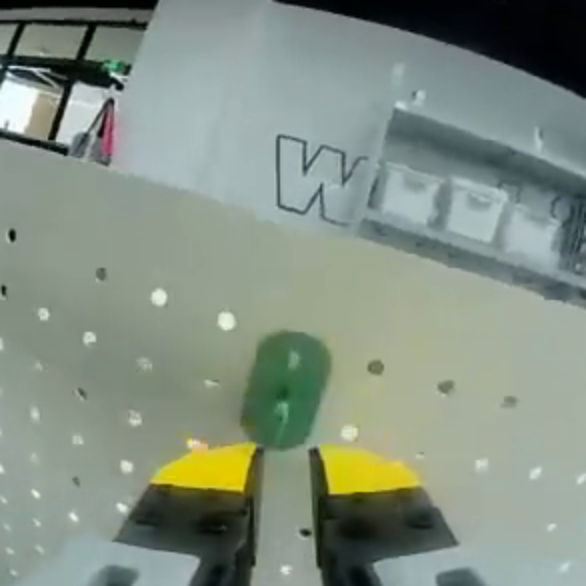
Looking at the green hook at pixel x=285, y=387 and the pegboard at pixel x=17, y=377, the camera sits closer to the green hook.
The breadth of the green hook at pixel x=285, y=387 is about 2.5 cm.
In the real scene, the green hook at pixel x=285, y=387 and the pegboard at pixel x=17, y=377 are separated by 12.3 cm, point to point.
